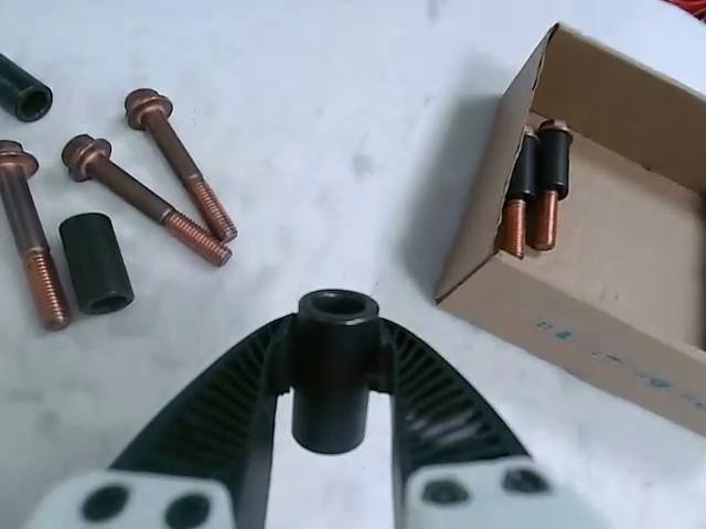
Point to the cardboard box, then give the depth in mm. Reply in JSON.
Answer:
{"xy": [619, 321], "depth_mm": 156}

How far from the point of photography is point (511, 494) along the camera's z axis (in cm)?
7.6

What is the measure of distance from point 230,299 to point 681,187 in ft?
0.751

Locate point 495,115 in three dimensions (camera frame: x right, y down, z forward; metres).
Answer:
(0.075, -0.073, 0.254)

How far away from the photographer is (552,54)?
22.5 cm

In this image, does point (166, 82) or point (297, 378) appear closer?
point (297, 378)

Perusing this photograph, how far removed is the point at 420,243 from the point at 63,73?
17.4 cm

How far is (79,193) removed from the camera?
0.195m

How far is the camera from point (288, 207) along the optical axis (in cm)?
20.9

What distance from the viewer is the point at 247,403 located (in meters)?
0.098

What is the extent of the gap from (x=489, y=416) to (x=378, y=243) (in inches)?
4.63

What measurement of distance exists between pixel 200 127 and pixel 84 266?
0.277ft

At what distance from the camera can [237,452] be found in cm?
8.5

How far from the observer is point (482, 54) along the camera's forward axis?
27.7 centimetres

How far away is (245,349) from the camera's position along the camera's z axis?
0.375 ft

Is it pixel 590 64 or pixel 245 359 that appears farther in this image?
pixel 590 64

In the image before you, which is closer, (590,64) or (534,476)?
(534,476)

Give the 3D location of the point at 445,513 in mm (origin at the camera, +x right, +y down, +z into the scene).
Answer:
(14, 37, 73)
